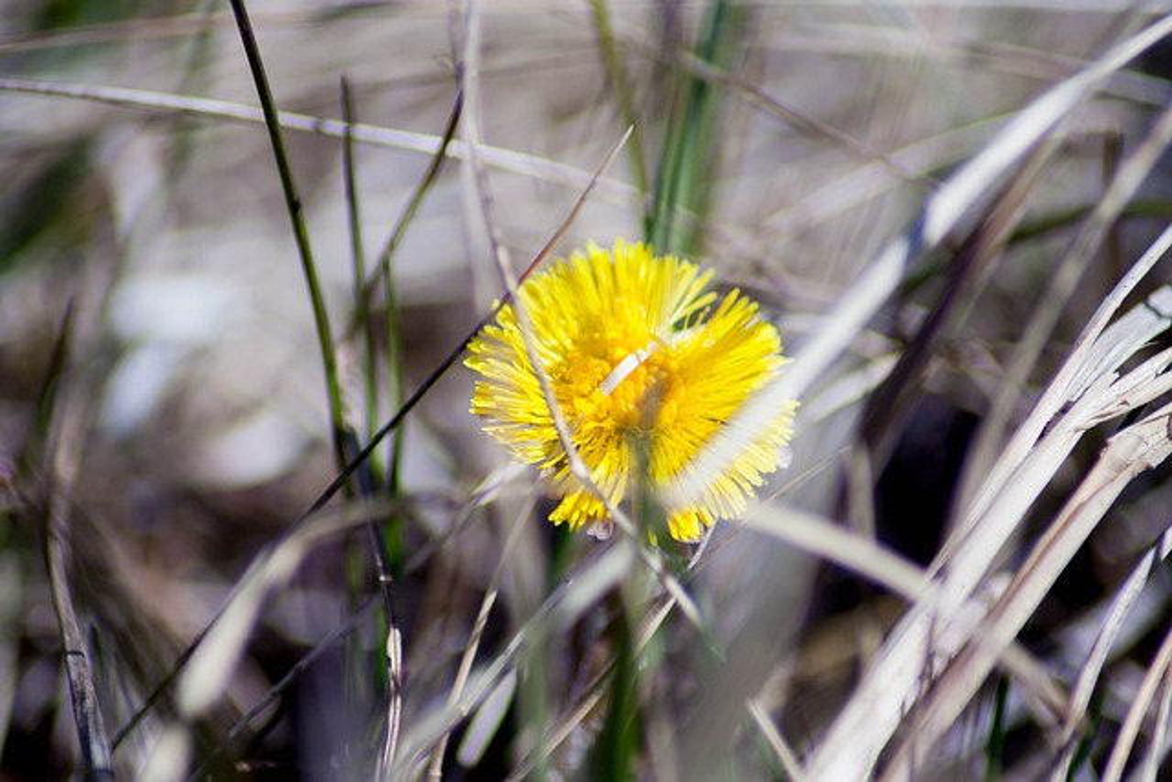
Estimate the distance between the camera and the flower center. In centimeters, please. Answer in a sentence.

The z-distance from the camera to the flower center is 10.6 cm.

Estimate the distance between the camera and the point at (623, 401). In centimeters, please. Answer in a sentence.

The z-distance from the camera to the point at (623, 401) is 10.6 cm.

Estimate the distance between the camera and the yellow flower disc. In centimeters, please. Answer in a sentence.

The z-distance from the camera to the yellow flower disc is 10.6 cm.

